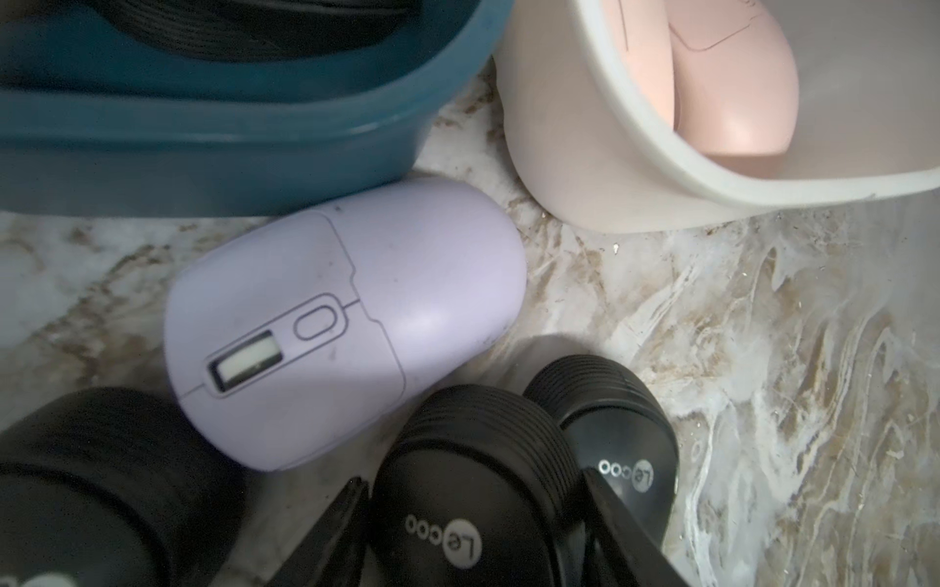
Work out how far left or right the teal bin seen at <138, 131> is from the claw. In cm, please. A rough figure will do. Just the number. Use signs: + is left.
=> 4
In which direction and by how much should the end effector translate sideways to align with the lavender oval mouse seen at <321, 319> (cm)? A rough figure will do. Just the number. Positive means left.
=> 3
